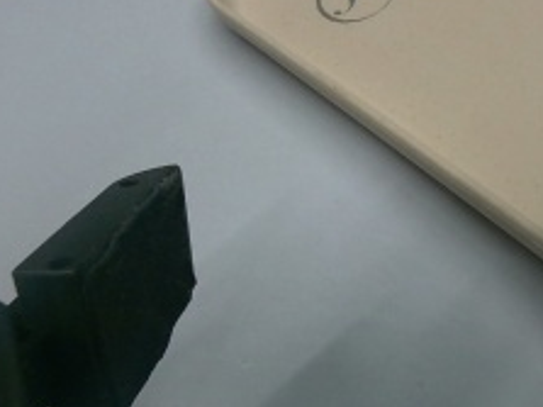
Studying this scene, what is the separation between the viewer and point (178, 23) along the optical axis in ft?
0.714

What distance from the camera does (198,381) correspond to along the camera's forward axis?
12.9 cm

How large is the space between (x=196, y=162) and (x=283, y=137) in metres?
0.029

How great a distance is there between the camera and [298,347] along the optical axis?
4.99 inches

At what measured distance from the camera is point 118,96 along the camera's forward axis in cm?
20.1

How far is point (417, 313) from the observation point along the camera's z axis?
12.3 cm

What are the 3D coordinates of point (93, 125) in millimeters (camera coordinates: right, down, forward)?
(-60, -27, 194)

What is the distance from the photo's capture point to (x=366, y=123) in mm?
153

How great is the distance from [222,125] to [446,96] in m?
0.072

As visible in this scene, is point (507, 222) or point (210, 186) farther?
point (210, 186)

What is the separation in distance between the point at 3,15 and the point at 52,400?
0.223 metres

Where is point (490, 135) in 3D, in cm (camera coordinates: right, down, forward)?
(6.2, -1.9, 14.4)

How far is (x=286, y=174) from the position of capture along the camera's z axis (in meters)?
0.159

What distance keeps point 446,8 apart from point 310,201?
88mm

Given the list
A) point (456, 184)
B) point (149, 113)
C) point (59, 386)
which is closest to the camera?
point (59, 386)

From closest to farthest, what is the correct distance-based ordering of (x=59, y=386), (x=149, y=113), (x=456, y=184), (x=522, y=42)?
(x=59, y=386) < (x=456, y=184) < (x=522, y=42) < (x=149, y=113)

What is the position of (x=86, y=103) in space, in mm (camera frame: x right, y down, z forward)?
(-65, -36, 203)

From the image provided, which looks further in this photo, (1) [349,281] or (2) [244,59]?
(2) [244,59]

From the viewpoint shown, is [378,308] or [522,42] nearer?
[378,308]

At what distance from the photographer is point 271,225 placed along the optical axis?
0.150 metres

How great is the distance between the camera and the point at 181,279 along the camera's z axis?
0.102 metres

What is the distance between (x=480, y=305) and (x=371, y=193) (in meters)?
0.044
